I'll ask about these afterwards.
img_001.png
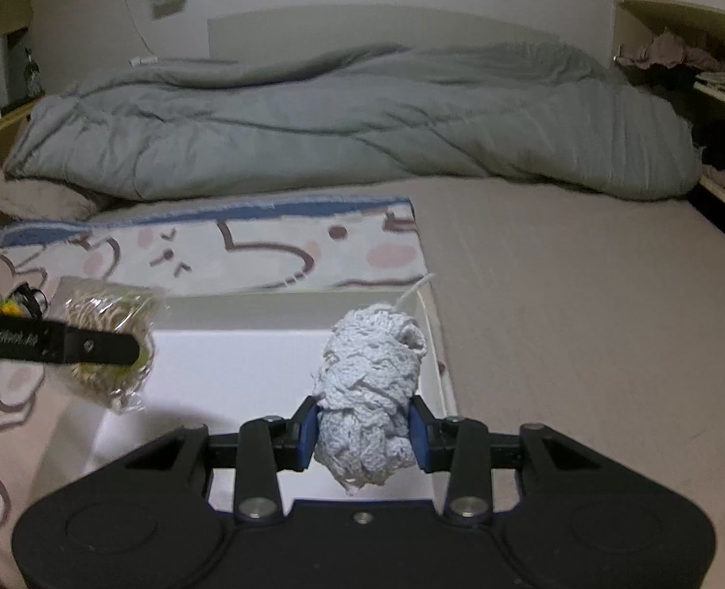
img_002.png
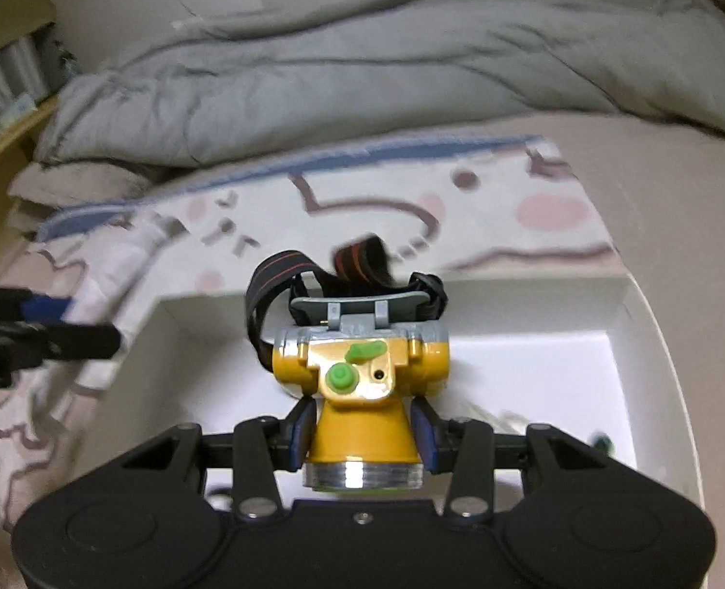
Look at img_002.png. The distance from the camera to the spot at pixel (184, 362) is 254 millimetres.
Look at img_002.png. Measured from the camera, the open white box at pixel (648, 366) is 136 millimetres away.
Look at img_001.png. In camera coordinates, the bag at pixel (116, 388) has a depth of 161 millimetres.
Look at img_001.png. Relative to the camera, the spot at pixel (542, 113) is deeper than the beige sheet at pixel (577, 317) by 261 millimetres.
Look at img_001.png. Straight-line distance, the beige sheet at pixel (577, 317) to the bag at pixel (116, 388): 461 millimetres.
